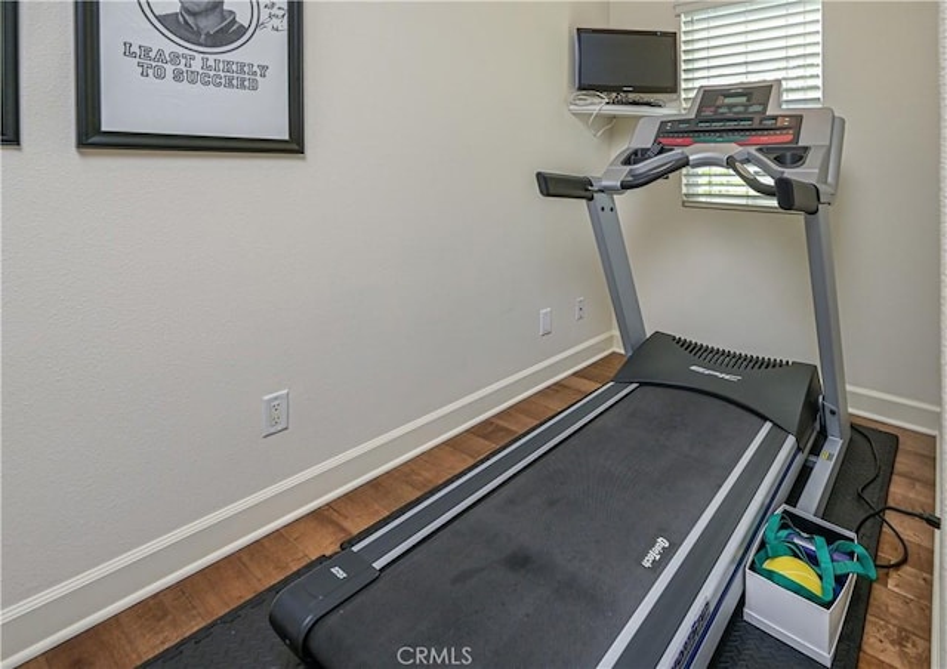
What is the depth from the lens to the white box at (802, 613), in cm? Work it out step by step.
Opposite edges: (825, 521), (778, 640)
Real size across the line of sight ≈ 28.4 cm
Apparent size = √((825 - 778)² + (640 - 521)²) = 128 px
Focal length ≈ 580 px
Distance from the camera = focal length · real size / apparent size = 580 · 28.4 / 128 = 128.7 cm
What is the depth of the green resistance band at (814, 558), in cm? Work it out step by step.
Opposite edges: (763, 531), (874, 580)
Real size across the line of sight ≈ 28.0 cm
Apparent size = √((874 - 763)² + (580 - 531)²) = 121 px
Distance from the camera = focal length · real size / apparent size = 580 · 28.0 / 121 = 134.2 cm
